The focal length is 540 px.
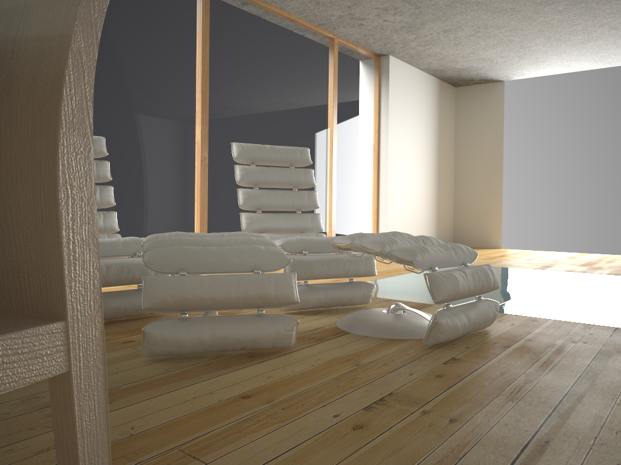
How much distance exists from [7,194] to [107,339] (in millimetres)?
1830

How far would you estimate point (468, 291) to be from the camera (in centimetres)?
223

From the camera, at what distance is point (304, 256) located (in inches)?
110

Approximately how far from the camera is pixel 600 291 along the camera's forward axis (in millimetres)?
3717

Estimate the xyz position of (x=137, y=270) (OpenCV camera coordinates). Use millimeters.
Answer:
(-810, 256, 2523)

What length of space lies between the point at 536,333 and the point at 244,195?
1804 mm

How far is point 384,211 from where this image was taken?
6.63m

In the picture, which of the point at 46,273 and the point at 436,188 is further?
the point at 436,188

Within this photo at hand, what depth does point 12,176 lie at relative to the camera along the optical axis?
0.52m

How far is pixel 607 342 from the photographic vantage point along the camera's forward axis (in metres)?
2.25

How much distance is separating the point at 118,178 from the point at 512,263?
4002 millimetres

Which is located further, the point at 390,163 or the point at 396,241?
the point at 390,163

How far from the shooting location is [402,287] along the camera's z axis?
12.5ft

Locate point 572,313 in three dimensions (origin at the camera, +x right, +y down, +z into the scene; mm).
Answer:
(1415, 524, 2901)

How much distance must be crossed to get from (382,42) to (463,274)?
4451mm

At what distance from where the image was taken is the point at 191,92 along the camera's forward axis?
4298mm

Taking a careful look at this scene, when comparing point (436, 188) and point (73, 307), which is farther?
point (436, 188)

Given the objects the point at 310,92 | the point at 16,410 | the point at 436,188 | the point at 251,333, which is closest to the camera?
the point at 16,410

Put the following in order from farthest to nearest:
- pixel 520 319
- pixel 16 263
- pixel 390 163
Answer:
1. pixel 390 163
2. pixel 520 319
3. pixel 16 263

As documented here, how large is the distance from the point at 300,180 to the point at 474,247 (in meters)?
5.26

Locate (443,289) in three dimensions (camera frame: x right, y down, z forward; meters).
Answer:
(0.52, 0.29, 2.09)

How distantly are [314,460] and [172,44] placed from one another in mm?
3668

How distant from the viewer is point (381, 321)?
2.39 m
